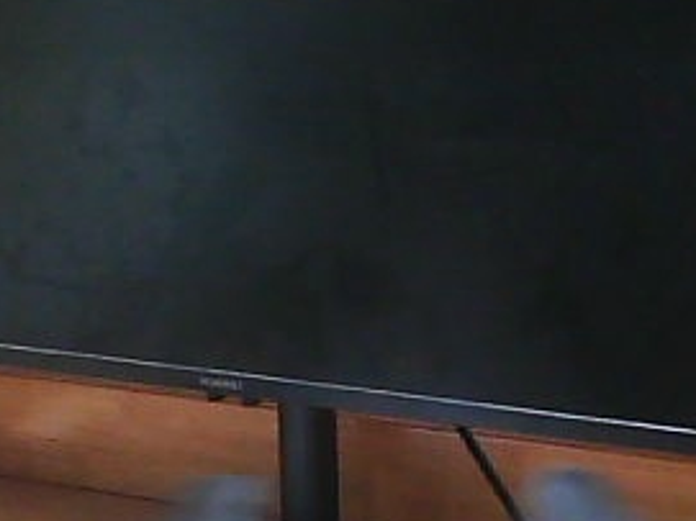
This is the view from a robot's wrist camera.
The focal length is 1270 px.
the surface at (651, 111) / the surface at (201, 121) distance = 233 millimetres
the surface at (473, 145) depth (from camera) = 602 millimetres
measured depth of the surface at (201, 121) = 659 millimetres
